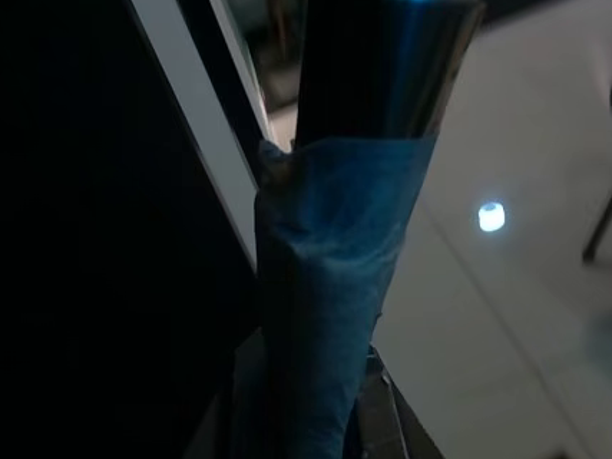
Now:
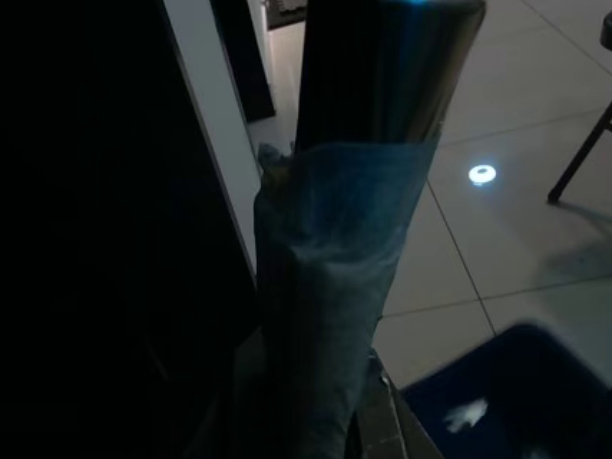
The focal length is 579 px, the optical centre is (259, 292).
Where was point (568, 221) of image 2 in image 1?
[609, 280]
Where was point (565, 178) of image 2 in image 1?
[598, 234]
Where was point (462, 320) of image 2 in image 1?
[519, 396]
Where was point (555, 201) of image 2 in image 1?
[591, 259]
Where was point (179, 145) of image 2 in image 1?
[236, 289]
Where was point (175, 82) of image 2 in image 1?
[228, 234]
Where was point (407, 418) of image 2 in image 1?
on the gripper
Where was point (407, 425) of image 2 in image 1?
on the gripper
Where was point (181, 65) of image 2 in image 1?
[232, 217]
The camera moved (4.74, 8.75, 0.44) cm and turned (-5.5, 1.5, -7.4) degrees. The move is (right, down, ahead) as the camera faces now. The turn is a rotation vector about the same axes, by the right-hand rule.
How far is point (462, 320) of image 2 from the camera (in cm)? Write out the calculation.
In image 1: (519, 396)
Lens distortion: small
Without the rotation = (519, 396) rotated by (5.5, -1.5, 7.4) degrees = (486, 369)
Shift in y = 369 − 320 = 49 px
Pixels from centre = 369 − 292 = 77 px
Depth = (focal length × move down − pixels from centre × move ahead) / shift = (579 × 8.75 − 77 × 0.44) / 49 = (5066.25 − 33.88) / 49 = 5032.37 / 49 = 102.7 cm
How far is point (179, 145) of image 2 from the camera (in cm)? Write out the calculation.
In image 1: (236, 289)
Lens distortion: small
Without the rotation = (236, 289) rotated by (5.5, -1.5, 7.4) degrees = (225, 229)
Shift in y = 229 − 145 = 84 px
Pixels from centre = 229 − 292 = -63 px
Depth = (focal length × move down − pixels from centre × move ahead) / shift = (579 × 8.75 − (-63) × 0.44) / 84 = (5066.25 − (-27.72)) / 84 = 5093.97 / 84 = 60.6 cm
